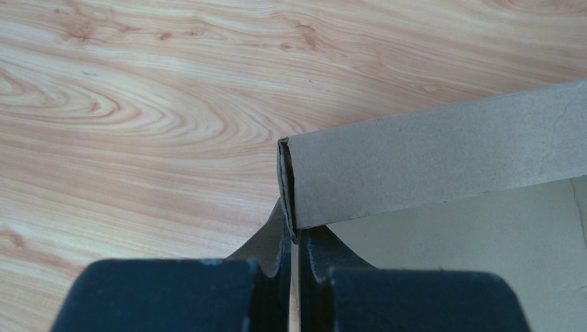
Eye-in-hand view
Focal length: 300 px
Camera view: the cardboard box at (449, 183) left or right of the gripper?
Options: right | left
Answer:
right
